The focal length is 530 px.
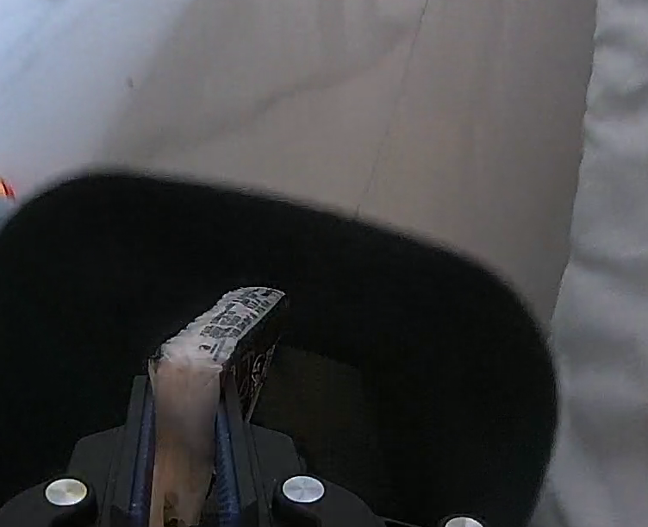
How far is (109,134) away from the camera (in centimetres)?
49.3

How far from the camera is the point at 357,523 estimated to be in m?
0.072

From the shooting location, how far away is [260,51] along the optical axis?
518 millimetres

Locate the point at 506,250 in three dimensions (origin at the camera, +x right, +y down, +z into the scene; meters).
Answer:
(0.169, -0.011, 0.467)

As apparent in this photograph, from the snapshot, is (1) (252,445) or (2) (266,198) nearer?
(1) (252,445)

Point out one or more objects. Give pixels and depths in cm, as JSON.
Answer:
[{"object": "open bin", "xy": [521, 359], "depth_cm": 16.5}]

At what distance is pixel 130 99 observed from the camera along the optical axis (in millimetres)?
503

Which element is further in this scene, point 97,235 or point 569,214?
point 569,214

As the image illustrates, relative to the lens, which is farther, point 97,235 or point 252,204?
point 97,235

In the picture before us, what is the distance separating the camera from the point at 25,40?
0.525 metres

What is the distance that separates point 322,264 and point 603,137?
0.618 feet

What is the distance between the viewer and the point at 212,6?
533 mm

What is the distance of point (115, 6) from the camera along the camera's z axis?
535 millimetres

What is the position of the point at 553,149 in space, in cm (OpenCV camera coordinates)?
(23.8, -10.9, 49.2)

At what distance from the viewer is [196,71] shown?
0.511 m

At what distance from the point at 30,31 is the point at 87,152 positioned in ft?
0.689

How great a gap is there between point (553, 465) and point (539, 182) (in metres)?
0.363

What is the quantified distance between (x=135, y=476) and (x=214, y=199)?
11.8 centimetres
